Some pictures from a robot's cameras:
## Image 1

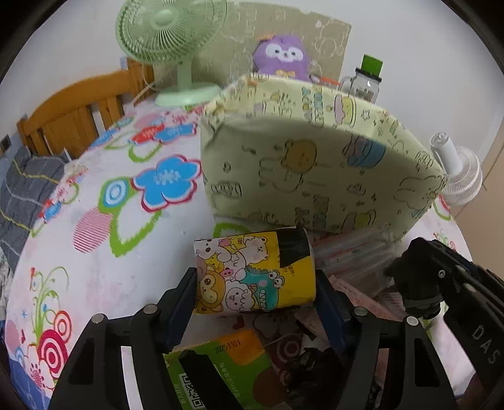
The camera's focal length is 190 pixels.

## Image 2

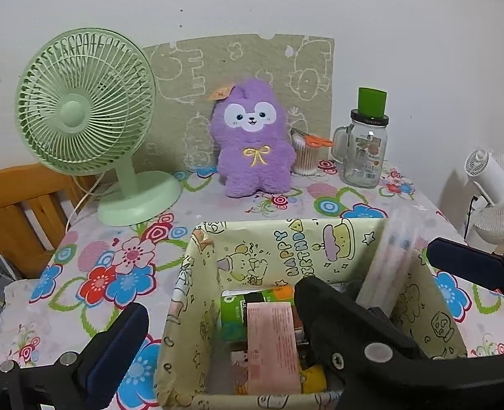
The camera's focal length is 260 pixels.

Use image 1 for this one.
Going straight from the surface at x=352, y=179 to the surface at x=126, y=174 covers 242 mm.
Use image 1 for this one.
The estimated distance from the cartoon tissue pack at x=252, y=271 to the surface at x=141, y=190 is 162 mm.
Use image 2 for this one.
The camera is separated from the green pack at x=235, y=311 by 216 mm.
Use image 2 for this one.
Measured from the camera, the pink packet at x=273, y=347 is 176 mm away.
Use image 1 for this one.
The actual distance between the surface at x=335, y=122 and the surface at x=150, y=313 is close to 266 mm.
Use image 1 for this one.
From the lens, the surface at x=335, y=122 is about 213 mm away.
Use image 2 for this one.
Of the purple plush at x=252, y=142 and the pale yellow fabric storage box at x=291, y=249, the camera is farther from the purple plush.
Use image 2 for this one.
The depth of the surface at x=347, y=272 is 239 mm.
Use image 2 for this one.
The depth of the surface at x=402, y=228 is 184 mm.
